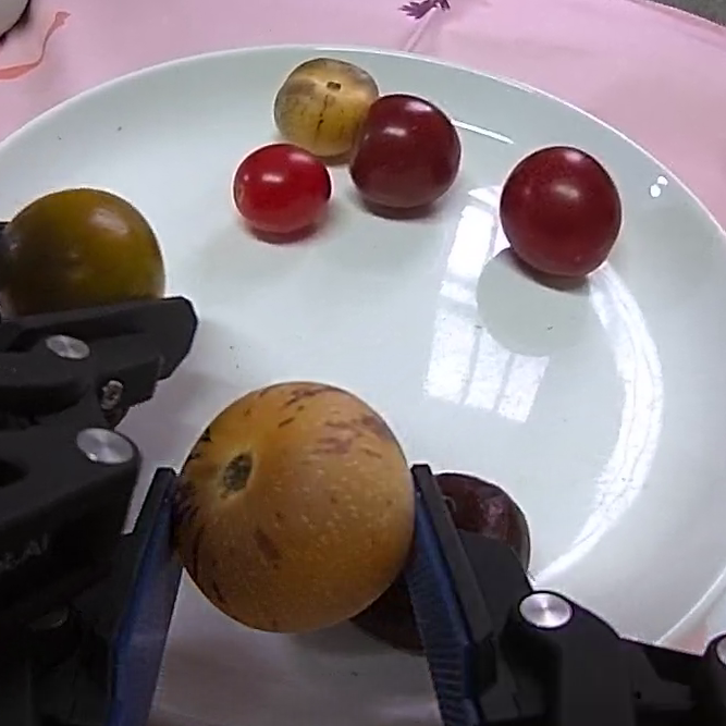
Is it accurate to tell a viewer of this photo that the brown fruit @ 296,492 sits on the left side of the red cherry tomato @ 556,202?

yes

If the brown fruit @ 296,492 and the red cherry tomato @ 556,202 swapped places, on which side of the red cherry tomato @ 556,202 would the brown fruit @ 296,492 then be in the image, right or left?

right

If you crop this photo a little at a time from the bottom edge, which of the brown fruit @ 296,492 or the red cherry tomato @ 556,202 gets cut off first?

the brown fruit

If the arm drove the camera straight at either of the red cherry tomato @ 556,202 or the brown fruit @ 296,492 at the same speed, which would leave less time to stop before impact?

the brown fruit

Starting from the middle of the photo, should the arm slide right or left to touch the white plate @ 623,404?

right

